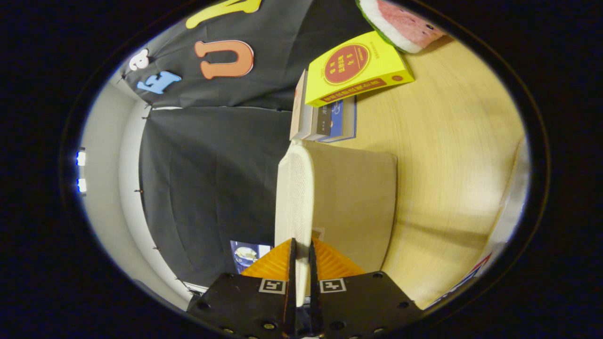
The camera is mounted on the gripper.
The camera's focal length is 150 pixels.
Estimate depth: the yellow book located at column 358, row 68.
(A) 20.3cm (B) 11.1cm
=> A
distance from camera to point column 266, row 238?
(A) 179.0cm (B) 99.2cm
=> B
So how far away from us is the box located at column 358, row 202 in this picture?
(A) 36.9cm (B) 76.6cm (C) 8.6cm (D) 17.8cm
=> D
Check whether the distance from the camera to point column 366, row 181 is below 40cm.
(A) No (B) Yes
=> B
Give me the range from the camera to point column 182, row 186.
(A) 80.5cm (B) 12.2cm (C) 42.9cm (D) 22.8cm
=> A
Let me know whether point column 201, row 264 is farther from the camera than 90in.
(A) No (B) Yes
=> A
